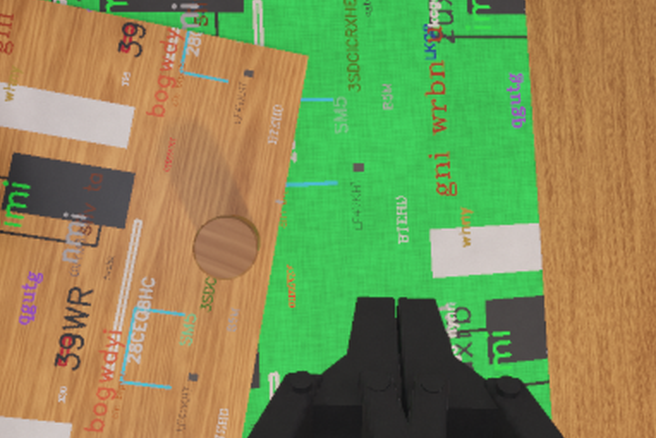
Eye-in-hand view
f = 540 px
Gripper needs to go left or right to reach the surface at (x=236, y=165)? Left.
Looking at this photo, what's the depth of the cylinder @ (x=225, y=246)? 0.297 metres.
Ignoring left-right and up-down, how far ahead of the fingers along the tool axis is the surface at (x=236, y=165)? 0.215 metres.
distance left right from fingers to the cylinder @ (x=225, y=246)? Left 0.083 metres.
